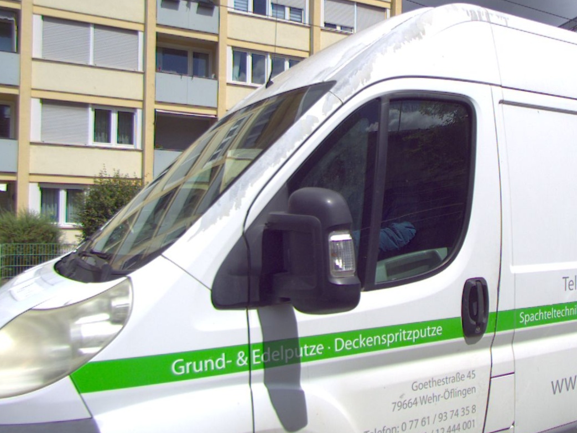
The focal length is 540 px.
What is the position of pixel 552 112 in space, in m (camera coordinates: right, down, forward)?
(1.23, -0.46, 2.40)

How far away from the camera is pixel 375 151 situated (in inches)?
164

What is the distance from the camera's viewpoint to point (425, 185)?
6.95 feet

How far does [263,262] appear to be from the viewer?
2.50 m

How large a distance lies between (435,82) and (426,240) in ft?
3.55

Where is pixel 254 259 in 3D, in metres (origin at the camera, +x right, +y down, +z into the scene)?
(-0.15, 0.20, 2.61)

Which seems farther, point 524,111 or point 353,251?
point 524,111

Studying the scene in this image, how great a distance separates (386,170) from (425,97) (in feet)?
3.68

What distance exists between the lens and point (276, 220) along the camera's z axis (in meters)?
3.74

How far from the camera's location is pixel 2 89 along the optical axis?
63.1 ft

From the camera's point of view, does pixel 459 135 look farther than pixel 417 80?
No

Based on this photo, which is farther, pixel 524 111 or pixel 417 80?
pixel 417 80

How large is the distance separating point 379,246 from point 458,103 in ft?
2.61

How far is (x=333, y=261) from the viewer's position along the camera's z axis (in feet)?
7.09

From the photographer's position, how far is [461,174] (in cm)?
216

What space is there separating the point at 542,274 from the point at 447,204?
58 centimetres

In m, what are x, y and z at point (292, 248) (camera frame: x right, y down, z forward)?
(0.03, 0.14, 2.51)

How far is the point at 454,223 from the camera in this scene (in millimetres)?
2090

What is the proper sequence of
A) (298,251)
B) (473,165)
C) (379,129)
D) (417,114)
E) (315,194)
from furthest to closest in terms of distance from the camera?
(315,194)
(379,129)
(417,114)
(298,251)
(473,165)

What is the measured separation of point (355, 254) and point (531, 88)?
112 centimetres

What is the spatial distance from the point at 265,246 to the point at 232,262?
26cm

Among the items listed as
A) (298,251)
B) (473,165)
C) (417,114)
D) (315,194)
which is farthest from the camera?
(315,194)

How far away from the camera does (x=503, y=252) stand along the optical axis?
6.11 feet
